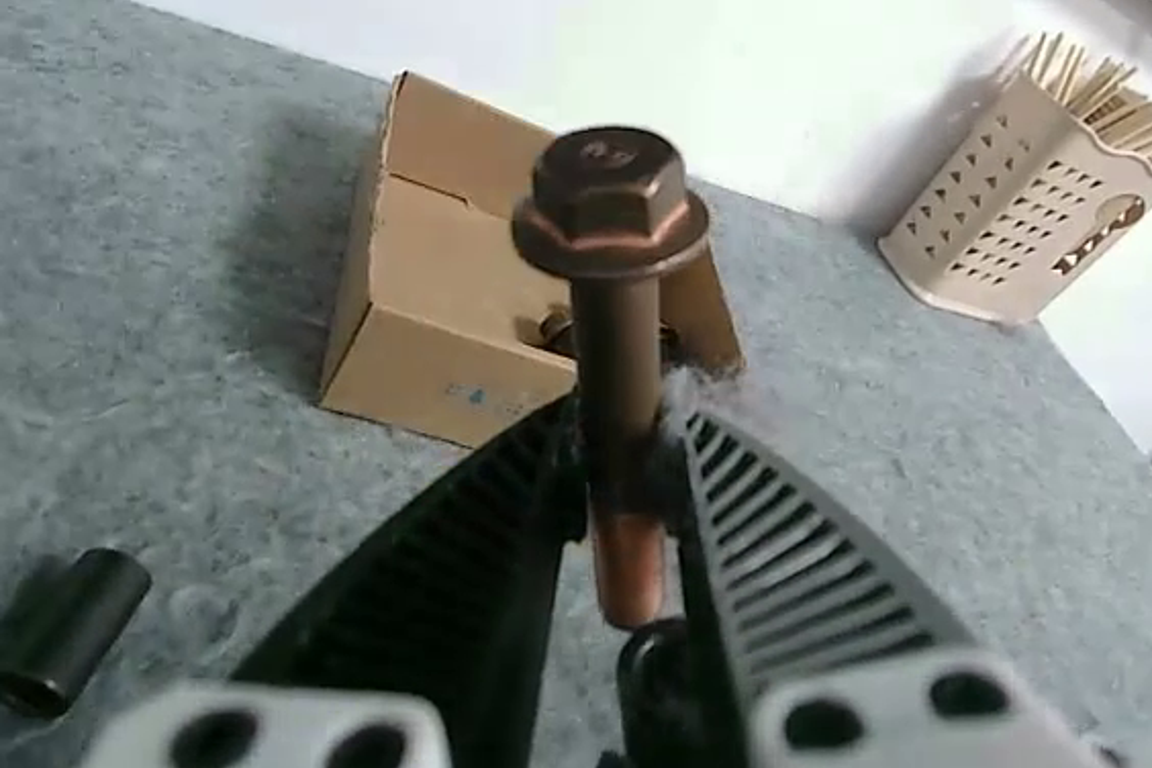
<question>Please tell me the depth of the loose black sleeve as seen from the camera. (Unit: inches)</question>
<answer>7.8</answer>
<question>Check whether the width of the white perforated holder is under 3.1 in. Write 1 for yes and 0 for no.</question>
<answer>0</answer>
<question>Pick the nearer of the box and the bolt.</question>
<answer>bolt</answer>
